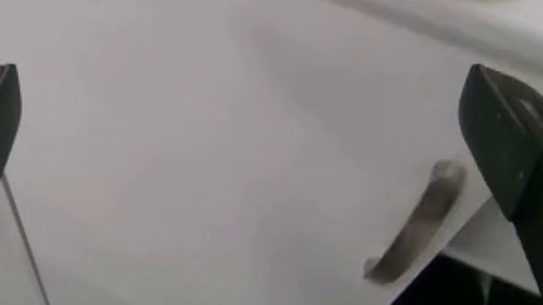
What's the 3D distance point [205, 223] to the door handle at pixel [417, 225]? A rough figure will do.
Roughly 6 inches in a straight line.
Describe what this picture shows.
A blurry close-up of a plain whitish panel with a curved metallic handle, seen between two dark gripper fingers.
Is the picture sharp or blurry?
Blurry
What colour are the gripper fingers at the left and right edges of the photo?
Black or very dark grey
